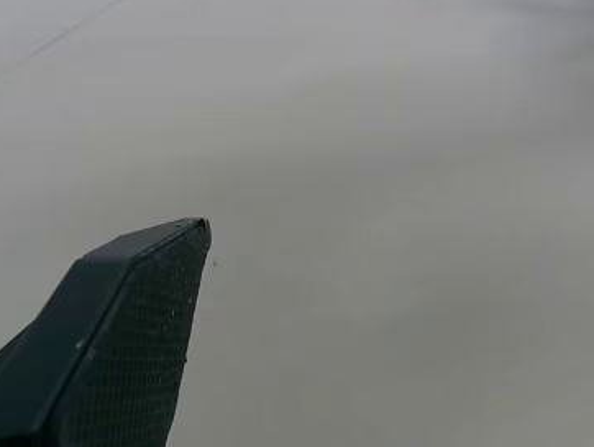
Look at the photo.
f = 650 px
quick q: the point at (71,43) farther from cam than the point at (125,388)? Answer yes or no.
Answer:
yes
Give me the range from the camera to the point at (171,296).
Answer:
8.8 cm
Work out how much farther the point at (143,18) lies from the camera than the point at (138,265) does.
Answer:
35.2 cm
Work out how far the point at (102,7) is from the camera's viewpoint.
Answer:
45.0 cm
